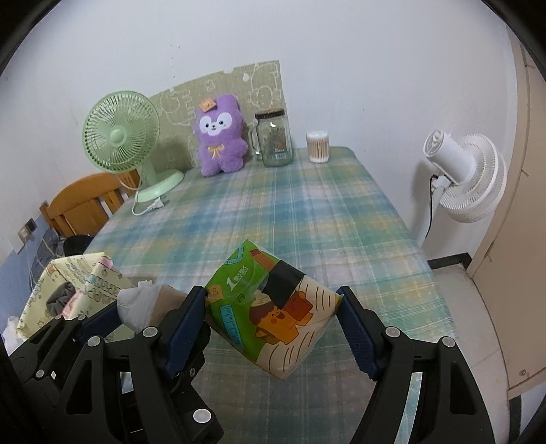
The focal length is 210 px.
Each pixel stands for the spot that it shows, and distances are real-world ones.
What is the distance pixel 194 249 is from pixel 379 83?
642 mm

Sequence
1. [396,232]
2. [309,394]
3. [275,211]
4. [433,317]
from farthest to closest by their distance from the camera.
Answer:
[275,211]
[396,232]
[433,317]
[309,394]

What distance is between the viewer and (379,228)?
0.28 m

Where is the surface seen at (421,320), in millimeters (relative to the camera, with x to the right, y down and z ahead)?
(159, 90, 167)

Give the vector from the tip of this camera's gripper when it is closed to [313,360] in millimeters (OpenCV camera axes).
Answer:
(39, 80, 39)

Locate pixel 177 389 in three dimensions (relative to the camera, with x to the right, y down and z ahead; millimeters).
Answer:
(-42, 68, 68)

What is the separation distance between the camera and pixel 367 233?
0.922 feet

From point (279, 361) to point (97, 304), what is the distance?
204 mm

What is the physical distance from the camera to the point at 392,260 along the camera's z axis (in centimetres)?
23.6

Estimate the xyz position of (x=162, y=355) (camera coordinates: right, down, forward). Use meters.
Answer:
(-0.041, 0.046, 0.062)

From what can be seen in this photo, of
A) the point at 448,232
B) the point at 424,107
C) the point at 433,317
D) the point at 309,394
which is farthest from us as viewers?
the point at 448,232

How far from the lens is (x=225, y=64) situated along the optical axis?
1.394ft

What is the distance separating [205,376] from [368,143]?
2.232ft

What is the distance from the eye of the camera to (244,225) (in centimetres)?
34.6

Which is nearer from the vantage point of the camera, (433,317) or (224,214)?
(433,317)

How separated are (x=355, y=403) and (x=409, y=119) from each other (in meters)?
0.72

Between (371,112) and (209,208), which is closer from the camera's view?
(209,208)

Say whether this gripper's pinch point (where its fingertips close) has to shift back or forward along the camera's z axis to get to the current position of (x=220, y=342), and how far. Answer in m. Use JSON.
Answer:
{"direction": "forward", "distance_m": 0.068}

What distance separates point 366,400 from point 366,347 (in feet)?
0.40

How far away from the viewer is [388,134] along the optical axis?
527 millimetres

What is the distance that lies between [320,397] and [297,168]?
45.4 cm

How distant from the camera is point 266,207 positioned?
0.38 metres

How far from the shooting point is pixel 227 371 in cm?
17.2

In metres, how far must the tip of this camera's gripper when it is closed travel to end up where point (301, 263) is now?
0.14

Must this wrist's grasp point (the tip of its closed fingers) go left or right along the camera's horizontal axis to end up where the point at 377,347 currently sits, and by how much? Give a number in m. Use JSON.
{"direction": "right", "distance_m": 0.039}

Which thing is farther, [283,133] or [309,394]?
[283,133]

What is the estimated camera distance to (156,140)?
434 millimetres
